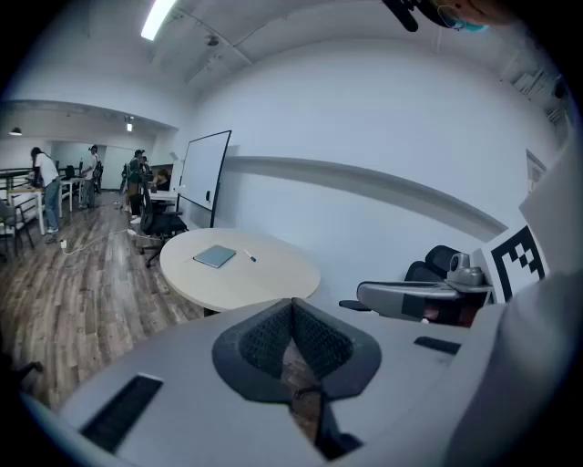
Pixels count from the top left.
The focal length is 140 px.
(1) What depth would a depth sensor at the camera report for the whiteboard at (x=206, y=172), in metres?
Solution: 1.50
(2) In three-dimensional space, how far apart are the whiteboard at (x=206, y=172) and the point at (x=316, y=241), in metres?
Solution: 1.56
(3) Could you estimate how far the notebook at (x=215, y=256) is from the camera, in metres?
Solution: 0.72
